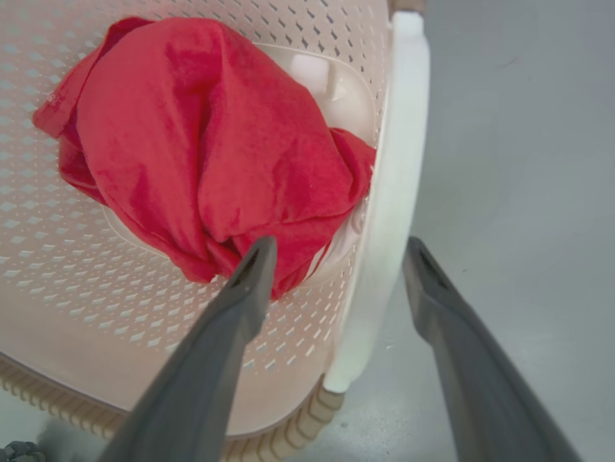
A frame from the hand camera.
[request] Need the closer of the point at (609, 49) and the point at (17, 134) to the camera.
[reply] The point at (609, 49).
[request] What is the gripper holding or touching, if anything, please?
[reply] The gripper's fingers are on either side of the basket's white rim or handle, though it isn't clear whether they are touching it.
[request] Quick one: depth of the red cloth at (199, 147), in centimetres?
[reply] About 21.2 cm.
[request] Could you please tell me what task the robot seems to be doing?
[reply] The robot seems to be gripping the laundry basket by its rim or handle, perhaps to move it.
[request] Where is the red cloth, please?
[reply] In the basket
